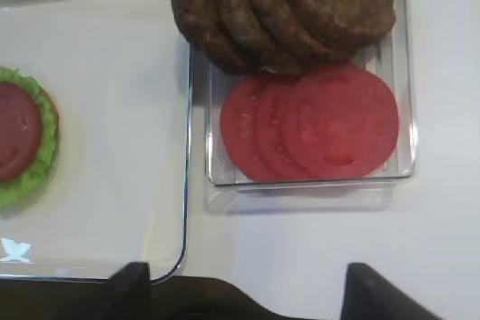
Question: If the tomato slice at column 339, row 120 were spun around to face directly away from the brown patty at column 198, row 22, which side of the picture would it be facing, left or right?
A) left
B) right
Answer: B

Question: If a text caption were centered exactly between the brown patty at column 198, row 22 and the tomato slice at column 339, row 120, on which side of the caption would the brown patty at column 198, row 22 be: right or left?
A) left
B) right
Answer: A

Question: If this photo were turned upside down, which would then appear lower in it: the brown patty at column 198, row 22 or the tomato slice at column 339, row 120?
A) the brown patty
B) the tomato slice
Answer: A

